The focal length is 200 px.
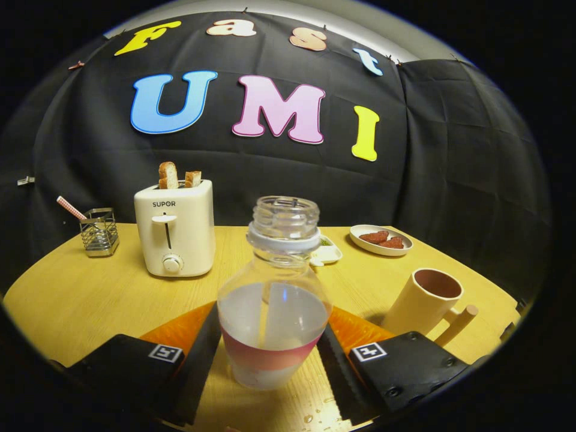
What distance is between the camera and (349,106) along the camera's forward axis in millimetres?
724

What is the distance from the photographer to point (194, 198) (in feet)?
0.81

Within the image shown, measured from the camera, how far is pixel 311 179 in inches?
28.81

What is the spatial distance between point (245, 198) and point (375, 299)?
20.74 inches

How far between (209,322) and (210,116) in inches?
25.88

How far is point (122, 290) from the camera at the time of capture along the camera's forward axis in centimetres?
20.0

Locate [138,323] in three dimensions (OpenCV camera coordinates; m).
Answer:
(-0.183, 0.152, 0.154)

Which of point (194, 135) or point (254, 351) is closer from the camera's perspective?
point (254, 351)

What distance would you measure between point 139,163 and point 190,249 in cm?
46.4

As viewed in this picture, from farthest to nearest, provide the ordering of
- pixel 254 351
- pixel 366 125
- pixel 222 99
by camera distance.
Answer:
pixel 366 125, pixel 222 99, pixel 254 351

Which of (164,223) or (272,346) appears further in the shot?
(164,223)

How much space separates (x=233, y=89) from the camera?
530 millimetres

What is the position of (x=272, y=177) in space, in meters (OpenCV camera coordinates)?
(-0.053, -0.154, 0.669)

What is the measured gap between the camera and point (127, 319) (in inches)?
5.96

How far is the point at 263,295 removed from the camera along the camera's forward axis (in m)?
0.09

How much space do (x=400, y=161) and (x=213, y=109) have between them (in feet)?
3.19

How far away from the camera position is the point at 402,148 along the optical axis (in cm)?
93.4
